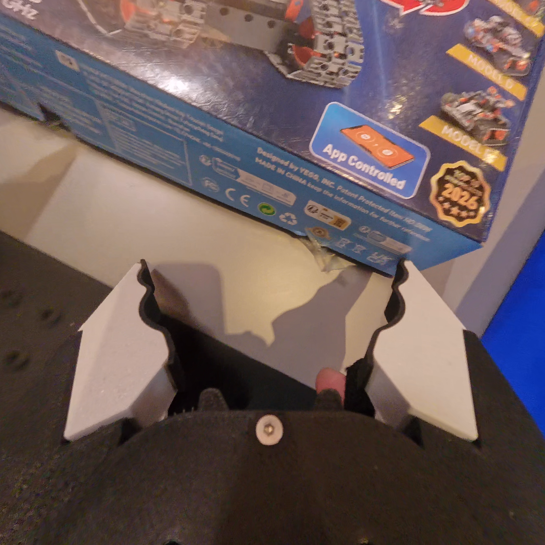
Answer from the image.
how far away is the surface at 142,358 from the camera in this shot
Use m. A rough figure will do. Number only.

0.07

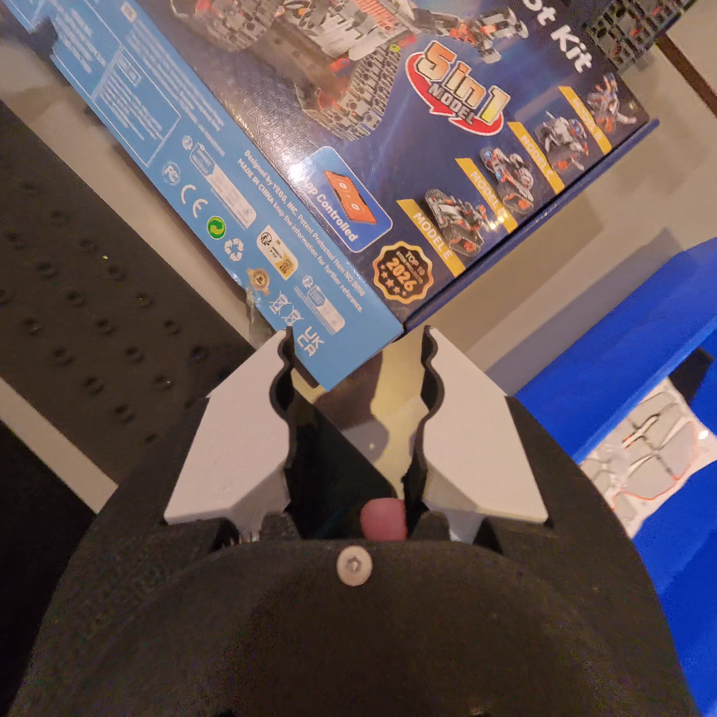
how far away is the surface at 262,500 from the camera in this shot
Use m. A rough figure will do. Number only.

0.07

